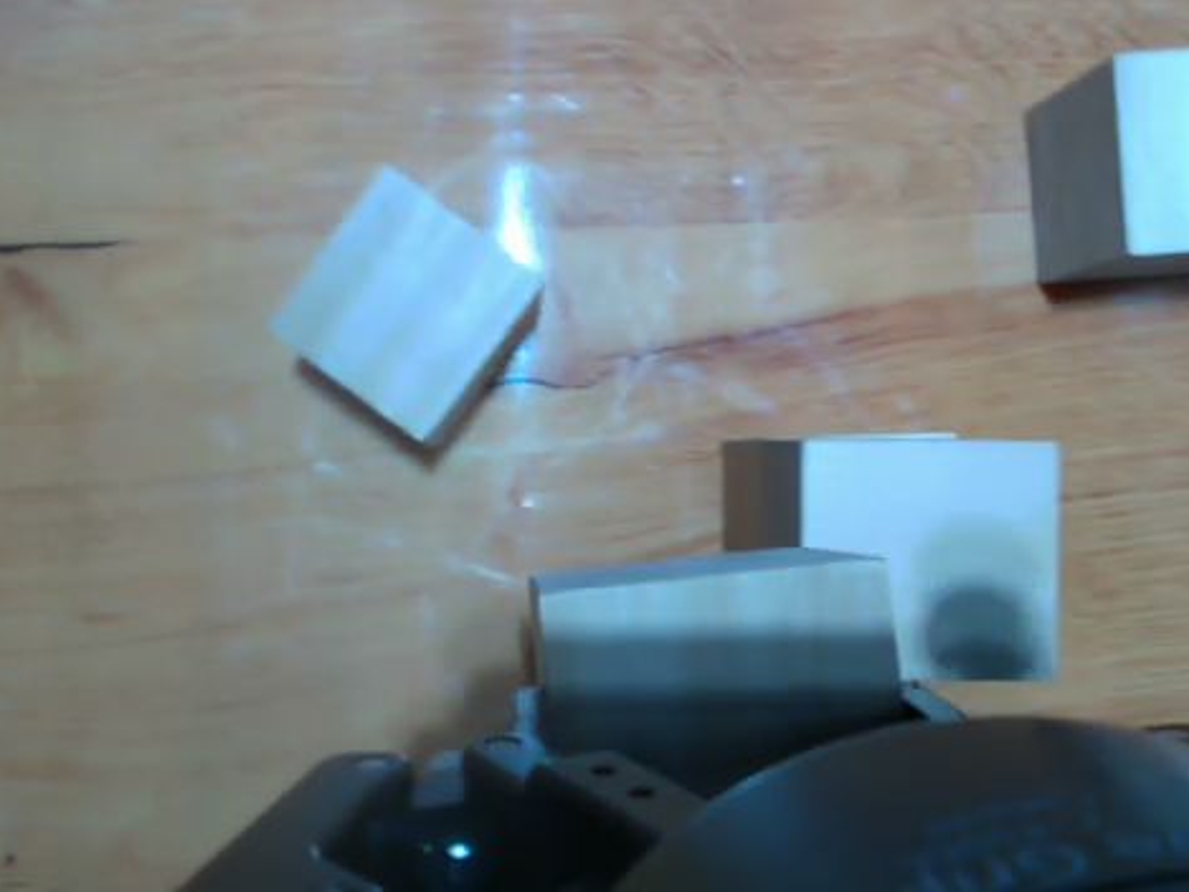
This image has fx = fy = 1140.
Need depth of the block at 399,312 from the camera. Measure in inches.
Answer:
13.2 in
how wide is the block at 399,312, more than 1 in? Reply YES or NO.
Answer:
YES
